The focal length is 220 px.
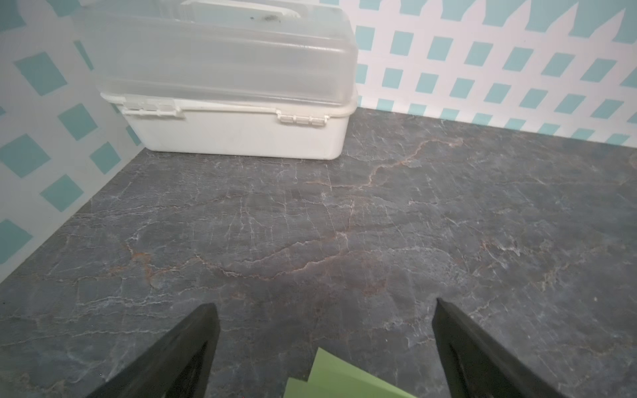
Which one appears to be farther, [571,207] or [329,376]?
[571,207]

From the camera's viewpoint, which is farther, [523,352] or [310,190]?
[310,190]

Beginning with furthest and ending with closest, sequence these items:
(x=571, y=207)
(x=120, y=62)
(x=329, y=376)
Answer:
1. (x=571, y=207)
2. (x=120, y=62)
3. (x=329, y=376)

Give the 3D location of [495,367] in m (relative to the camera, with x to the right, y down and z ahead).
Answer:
(0.049, 0.046, 0.062)

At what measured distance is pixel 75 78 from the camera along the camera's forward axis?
0.794 ft

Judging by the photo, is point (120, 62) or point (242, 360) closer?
point (242, 360)

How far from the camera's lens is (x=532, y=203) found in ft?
0.88

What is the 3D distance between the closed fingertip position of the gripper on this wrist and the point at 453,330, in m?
0.05

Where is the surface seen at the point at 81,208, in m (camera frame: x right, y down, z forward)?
(-0.238, 0.014, 0.220)

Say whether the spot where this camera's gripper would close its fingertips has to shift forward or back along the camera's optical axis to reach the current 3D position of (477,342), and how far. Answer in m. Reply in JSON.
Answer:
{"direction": "back", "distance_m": 0.025}

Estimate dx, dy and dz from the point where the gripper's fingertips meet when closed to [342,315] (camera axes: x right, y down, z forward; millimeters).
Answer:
(16, 39, 79)

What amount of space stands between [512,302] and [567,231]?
129mm

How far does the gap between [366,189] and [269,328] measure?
166 millimetres

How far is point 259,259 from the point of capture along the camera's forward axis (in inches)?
7.83

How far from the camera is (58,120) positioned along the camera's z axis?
0.767ft

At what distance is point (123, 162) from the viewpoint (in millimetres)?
296

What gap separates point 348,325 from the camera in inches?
6.67

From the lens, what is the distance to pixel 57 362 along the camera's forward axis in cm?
14.5

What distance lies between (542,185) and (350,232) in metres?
0.27

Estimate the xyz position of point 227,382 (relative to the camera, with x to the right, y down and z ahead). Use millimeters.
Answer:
(-61, 115, 143)

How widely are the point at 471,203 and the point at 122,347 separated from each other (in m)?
0.34

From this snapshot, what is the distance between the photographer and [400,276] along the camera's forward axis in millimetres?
198

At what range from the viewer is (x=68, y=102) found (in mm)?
240

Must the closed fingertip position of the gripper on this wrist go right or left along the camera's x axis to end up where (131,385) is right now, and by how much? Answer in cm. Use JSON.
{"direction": "left", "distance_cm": 5.0}

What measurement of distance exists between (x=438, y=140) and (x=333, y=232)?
23.4 cm

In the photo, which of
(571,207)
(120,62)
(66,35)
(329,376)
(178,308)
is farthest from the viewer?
(571,207)

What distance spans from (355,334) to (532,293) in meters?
0.16
